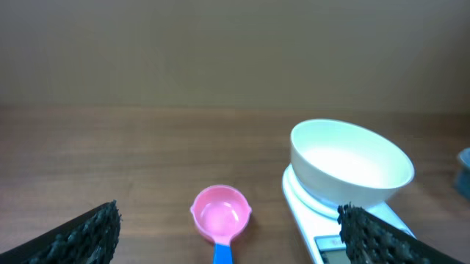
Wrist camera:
Measured along the approach axis, the fingertips are short of the scale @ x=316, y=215 by 7.0 inches.
The pink scoop lies to the gripper's left.
The scale is positioned to the gripper's right.
The sideways correction needed to align the end effector with the white bowl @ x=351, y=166 is 7.9 inches to the right.
